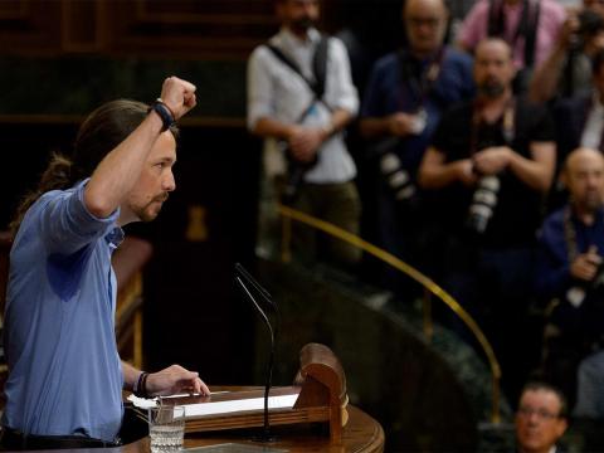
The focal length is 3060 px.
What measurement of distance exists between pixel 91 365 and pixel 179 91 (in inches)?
26.2

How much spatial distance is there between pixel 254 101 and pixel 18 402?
9.32 metres

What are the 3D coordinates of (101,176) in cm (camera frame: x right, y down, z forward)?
(-42, -10, 643)

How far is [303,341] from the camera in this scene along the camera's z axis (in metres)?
16.4

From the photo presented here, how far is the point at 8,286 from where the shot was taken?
272 inches

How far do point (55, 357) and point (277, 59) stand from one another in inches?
373

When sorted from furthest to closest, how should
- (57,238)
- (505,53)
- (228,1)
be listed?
(228,1), (505,53), (57,238)

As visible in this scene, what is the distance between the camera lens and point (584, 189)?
1363cm

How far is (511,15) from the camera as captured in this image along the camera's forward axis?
53.5 ft

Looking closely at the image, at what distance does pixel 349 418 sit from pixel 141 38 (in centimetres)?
1281

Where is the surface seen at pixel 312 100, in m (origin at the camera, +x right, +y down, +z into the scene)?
(0.06, -0.67, 16.20)

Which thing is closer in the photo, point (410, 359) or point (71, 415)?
point (71, 415)

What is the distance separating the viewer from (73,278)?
6839 millimetres

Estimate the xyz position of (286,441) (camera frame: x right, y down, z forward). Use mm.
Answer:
(-36, 494, 7047)

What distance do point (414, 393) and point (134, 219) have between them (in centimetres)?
866

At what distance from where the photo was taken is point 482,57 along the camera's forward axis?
14323mm

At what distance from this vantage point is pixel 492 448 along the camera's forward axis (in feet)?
45.7

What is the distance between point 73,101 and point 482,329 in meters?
4.89

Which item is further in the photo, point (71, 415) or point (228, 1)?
point (228, 1)

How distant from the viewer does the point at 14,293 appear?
6.85m

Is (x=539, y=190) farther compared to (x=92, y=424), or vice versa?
(x=539, y=190)

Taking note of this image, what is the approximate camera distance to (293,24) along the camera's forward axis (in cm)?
1613

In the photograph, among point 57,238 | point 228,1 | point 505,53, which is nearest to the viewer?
point 57,238
